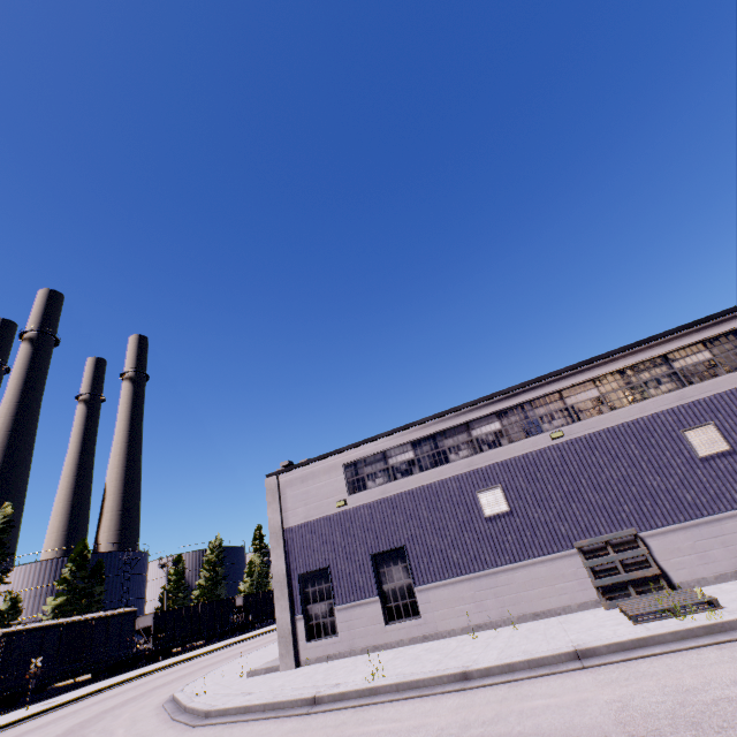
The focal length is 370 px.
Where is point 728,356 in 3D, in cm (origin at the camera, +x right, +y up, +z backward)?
(1290, 43, -1321)

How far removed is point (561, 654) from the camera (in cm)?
841

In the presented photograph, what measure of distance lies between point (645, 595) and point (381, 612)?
881 cm

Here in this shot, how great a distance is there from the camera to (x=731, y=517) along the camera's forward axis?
37.6ft

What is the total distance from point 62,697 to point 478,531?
3274 centimetres

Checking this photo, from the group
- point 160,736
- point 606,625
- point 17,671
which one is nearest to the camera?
point 606,625

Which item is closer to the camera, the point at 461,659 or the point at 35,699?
the point at 461,659

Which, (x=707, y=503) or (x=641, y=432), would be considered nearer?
(x=707, y=503)

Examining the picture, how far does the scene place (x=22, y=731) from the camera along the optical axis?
17984mm

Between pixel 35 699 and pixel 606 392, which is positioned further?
pixel 35 699

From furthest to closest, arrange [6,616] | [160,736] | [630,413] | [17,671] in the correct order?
[6,616]
[17,671]
[630,413]
[160,736]

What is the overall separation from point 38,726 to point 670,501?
30.4 metres

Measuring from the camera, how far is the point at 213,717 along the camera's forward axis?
11.2 m

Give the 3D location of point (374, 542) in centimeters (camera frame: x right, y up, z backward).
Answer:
(26, -726, -1533)

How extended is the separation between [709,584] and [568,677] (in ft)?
23.0

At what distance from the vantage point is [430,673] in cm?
930

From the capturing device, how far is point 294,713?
9672 mm

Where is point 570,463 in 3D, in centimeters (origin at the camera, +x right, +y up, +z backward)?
(751, -353, -1370)

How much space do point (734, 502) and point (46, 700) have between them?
42070 mm

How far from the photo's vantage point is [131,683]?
85.2ft

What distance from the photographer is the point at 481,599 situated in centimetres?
1314

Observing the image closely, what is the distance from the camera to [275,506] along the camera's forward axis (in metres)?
17.6

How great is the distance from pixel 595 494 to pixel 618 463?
4.56 ft
